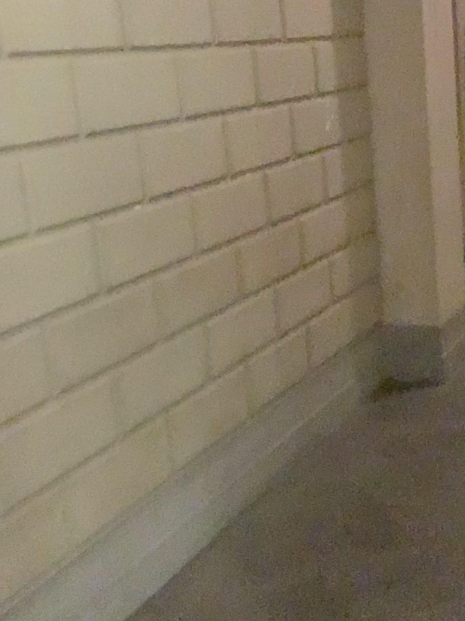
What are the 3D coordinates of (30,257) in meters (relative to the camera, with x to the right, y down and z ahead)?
(-0.65, -0.17, 3.08)

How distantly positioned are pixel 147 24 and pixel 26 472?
5.61 feet

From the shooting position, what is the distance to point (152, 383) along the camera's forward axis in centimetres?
374

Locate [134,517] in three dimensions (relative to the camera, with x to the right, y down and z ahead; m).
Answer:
(-0.38, 0.79, 3.70)

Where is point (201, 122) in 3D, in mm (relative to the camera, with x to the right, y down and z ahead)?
(-130, -782, 3968)

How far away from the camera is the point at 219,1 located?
160 inches

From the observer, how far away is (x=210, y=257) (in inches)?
161

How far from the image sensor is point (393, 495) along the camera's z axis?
14.3 ft

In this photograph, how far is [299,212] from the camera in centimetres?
485

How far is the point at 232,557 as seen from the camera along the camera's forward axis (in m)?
3.94

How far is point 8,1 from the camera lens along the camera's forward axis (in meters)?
2.93

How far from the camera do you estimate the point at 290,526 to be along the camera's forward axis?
13.6ft

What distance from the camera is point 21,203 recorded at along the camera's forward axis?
3.03m
